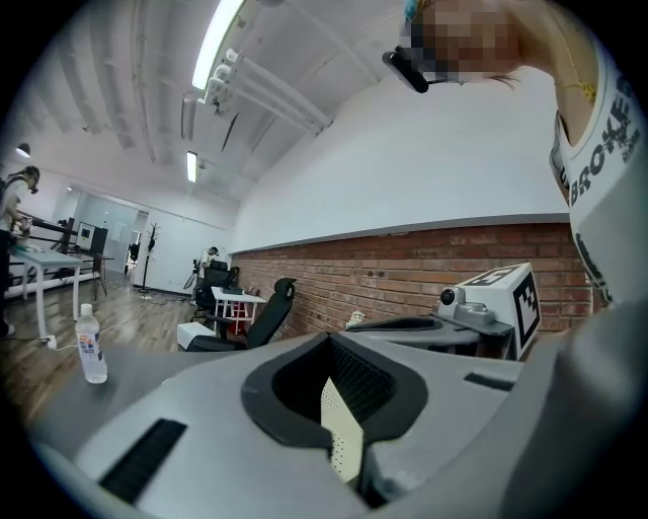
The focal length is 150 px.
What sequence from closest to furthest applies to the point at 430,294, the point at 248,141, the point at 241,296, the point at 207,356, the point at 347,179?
1. the point at 207,356
2. the point at 430,294
3. the point at 347,179
4. the point at 241,296
5. the point at 248,141

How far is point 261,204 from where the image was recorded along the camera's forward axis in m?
2.424

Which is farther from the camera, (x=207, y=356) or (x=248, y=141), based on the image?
(x=248, y=141)

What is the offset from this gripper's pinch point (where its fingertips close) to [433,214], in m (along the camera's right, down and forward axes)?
(0.470, -0.243, 0.469)

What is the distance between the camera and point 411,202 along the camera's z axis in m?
0.665

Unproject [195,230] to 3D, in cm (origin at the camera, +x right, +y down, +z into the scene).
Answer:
(-364.2, -76.0, 354.0)

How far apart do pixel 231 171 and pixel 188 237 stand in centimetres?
220.5

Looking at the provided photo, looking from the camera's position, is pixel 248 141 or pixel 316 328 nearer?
pixel 316 328

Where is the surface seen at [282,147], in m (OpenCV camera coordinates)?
(-0.707, -1.846, 2.200)

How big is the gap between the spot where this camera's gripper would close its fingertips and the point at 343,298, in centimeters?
93.4

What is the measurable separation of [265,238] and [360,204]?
4.591 feet

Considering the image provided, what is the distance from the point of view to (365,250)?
96.7 cm

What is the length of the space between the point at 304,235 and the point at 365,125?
106.7cm

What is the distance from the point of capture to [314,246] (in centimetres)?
135.2

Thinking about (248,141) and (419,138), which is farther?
(248,141)

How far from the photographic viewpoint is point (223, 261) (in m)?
4.076

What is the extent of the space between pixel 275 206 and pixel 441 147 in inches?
71.62

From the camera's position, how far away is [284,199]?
69.08 inches

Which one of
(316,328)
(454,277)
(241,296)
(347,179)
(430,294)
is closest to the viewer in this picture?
(454,277)

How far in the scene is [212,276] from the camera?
99.00 inches

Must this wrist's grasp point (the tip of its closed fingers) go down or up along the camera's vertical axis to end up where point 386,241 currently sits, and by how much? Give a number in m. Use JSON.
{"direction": "up", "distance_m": 0.147}

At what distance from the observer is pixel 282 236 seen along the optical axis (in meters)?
1.539

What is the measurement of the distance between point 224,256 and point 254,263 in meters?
2.443

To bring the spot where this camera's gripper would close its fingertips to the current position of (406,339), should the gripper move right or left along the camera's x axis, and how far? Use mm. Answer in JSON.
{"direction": "right", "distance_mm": 55}

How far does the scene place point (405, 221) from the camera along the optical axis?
0.674 m

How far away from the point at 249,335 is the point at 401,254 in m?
1.303

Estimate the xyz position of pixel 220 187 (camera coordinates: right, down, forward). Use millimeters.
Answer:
(-2988, -2011, 3644)
